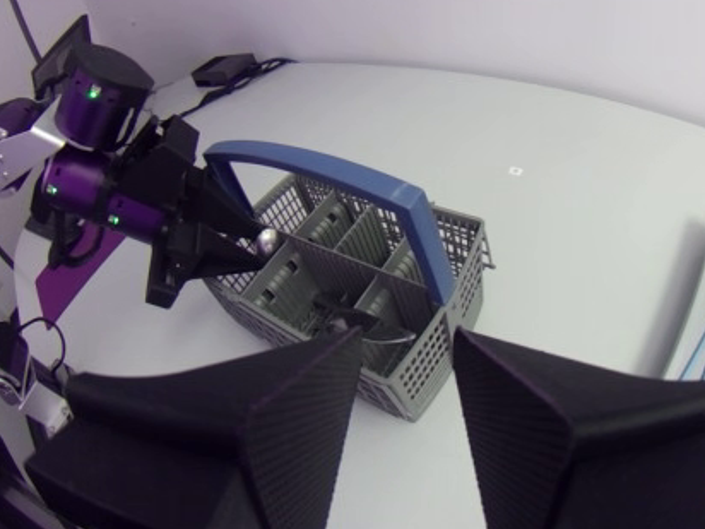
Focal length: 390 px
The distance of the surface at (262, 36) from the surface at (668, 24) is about 1.047 m.
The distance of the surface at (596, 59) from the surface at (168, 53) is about 1.706 m.
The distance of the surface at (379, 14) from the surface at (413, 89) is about 0.216 m.
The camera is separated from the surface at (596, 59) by 0.502 m.
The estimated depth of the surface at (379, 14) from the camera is 0.722 m.
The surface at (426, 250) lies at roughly 0.212 m from the camera.
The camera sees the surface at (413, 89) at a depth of 0.699 m.
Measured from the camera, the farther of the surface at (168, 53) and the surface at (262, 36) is the surface at (168, 53).
